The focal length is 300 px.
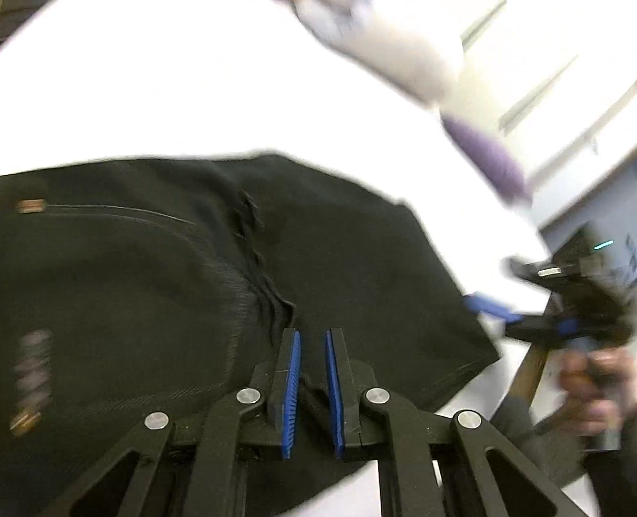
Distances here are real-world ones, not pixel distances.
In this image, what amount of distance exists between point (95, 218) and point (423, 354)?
0.910 ft

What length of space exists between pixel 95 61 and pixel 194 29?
29.1 centimetres

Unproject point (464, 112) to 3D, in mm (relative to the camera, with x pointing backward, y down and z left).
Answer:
(-2350, -1380, -1372)

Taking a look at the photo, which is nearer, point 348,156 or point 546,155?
point 348,156

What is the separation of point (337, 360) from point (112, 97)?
34.6 centimetres

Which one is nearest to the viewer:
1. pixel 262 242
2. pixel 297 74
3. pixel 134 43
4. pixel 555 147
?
pixel 262 242

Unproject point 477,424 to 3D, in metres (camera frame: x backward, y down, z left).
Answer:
(-0.060, 0.042, -0.041)

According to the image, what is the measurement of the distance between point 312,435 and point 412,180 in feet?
1.50

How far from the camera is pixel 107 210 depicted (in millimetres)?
159

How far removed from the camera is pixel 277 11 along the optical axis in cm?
96.5

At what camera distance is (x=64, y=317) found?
114 millimetres

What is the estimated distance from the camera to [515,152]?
2223 millimetres

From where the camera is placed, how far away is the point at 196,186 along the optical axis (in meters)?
0.22

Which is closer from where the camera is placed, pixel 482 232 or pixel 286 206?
pixel 286 206

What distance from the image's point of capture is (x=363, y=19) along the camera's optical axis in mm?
838

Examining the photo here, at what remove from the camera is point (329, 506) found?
0.443ft

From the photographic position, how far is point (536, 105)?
1.92 meters

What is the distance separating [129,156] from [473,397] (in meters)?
0.40

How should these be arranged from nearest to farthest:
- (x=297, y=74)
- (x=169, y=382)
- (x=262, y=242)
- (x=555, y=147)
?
(x=169, y=382) → (x=262, y=242) → (x=297, y=74) → (x=555, y=147)

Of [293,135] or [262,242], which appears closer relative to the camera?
[262,242]

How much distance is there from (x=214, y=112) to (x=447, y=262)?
35.9 cm

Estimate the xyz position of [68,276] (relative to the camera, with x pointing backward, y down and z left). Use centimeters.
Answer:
(-12.4, 0.9, 14.0)

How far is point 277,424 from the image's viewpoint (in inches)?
2.66
